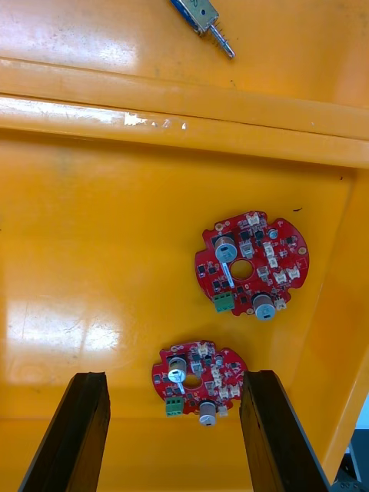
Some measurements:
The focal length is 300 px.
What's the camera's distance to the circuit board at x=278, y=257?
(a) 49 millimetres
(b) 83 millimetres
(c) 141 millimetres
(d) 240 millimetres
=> d
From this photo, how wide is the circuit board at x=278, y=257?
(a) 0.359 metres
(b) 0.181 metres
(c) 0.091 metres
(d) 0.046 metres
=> c
